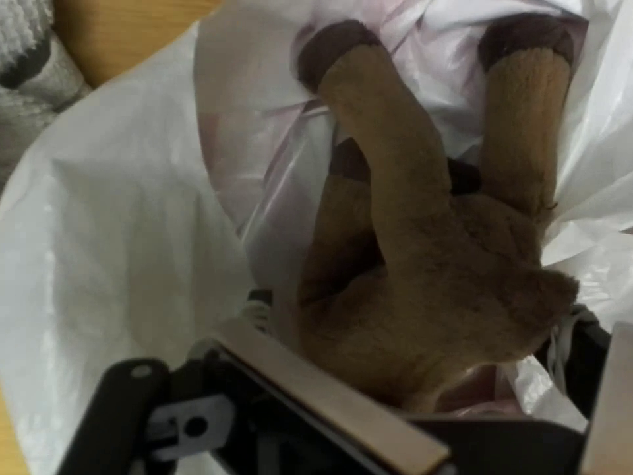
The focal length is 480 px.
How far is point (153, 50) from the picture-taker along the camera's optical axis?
0.196 meters

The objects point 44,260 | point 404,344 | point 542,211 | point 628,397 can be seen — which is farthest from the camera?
point 542,211

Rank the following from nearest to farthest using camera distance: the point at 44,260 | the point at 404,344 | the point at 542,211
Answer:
the point at 44,260 → the point at 404,344 → the point at 542,211

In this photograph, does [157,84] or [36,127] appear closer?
[157,84]

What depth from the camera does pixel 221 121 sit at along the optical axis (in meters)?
0.199

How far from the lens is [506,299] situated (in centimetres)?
14.6

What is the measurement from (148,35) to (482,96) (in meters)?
0.136

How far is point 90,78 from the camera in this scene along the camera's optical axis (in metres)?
0.201

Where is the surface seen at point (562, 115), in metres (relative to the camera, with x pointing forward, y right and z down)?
(0.194, 0.098, -0.049)

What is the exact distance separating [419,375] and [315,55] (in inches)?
4.69

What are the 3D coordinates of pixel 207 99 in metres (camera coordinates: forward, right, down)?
(0.192, -0.043, -0.055)

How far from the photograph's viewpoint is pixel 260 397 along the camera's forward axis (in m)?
0.096

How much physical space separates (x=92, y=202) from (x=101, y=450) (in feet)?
0.267

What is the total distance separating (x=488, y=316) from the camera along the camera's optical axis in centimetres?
14.5

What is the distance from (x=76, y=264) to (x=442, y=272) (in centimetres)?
10.9

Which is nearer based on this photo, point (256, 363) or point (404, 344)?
point (256, 363)

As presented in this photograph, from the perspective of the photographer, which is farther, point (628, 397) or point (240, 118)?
point (240, 118)

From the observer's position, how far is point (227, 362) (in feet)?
0.355

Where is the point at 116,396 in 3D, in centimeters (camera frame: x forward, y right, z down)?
(9.3, -3.9, 3.1)

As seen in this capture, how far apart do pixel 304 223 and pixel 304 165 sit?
2.7 centimetres

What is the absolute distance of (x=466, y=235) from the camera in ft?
0.514

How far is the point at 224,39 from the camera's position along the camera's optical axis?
18.3 centimetres
